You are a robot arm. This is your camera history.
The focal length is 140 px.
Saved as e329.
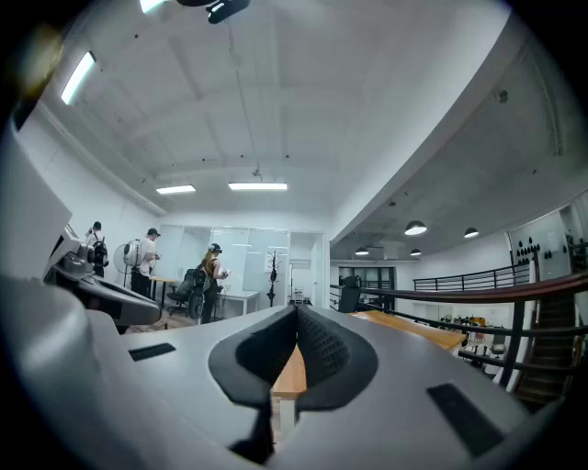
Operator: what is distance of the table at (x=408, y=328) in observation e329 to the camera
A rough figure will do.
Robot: around 0.8 m
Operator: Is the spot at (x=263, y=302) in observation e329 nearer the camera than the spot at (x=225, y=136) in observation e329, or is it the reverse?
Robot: the spot at (x=225, y=136) in observation e329
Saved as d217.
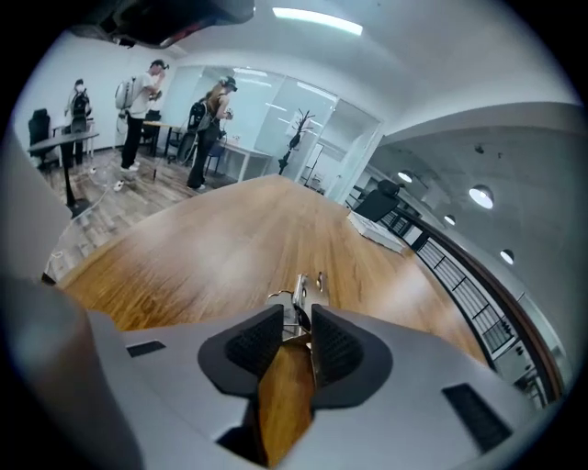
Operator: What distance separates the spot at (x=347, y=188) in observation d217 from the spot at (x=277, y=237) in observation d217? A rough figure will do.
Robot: around 3.1 m
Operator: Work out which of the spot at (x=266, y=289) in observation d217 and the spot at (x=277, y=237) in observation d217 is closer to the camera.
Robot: the spot at (x=266, y=289) in observation d217
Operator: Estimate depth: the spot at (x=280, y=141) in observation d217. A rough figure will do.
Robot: around 2.6 m
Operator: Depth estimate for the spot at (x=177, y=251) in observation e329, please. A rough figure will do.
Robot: around 3.8 m
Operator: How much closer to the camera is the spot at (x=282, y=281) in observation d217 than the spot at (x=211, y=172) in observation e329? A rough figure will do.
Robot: 3.3 m
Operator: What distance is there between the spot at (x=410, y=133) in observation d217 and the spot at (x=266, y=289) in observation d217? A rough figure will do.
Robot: around 2.9 m
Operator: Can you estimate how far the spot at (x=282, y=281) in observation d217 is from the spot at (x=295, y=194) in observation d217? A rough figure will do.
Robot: around 0.5 m
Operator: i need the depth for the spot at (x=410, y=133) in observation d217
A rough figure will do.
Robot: around 1.6 m
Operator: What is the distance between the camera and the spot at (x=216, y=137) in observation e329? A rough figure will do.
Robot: around 2.6 m
